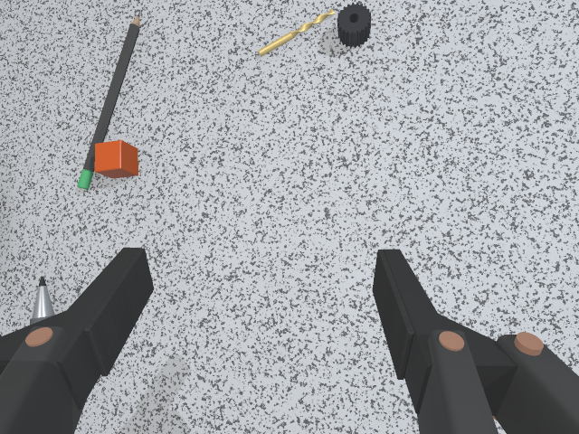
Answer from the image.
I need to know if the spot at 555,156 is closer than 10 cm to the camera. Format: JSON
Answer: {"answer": false}
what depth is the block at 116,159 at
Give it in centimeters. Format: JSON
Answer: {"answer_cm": 25.6}
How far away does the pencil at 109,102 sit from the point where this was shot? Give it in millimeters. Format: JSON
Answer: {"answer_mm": 280}
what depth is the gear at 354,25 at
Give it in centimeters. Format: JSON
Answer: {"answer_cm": 24.1}
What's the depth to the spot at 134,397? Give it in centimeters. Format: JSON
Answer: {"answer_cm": 25.2}
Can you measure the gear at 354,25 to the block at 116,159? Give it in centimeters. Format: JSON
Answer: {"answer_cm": 19.0}
